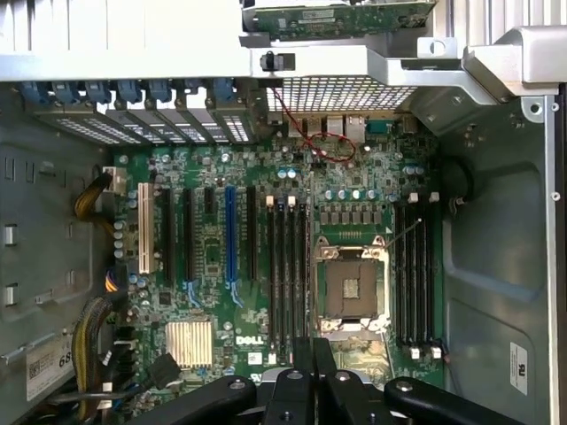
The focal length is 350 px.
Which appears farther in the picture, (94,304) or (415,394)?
(94,304)

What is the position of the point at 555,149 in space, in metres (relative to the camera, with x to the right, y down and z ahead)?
(0.153, -0.038, 0.194)

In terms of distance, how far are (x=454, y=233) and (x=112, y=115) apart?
308 mm

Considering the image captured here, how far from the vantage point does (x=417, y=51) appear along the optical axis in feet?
0.693

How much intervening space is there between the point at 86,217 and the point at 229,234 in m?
0.123

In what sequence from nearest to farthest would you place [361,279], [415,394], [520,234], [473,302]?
[415,394], [520,234], [473,302], [361,279]

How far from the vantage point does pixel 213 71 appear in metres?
0.193

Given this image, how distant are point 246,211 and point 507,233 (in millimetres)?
215

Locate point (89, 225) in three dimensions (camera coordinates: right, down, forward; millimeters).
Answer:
(-174, 8, 311)

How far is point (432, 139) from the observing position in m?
0.346

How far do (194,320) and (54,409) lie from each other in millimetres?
131

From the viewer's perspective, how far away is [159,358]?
0.298m

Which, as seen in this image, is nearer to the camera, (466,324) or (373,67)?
(373,67)

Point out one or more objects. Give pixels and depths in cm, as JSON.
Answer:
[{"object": "CPU socket", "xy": [351, 287], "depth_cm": 34.4}]

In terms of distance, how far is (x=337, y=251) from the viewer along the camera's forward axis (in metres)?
0.343

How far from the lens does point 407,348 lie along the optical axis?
1.075 feet

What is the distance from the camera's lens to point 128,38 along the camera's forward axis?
0.361 metres

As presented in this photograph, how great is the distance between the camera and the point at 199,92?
0.770 feet
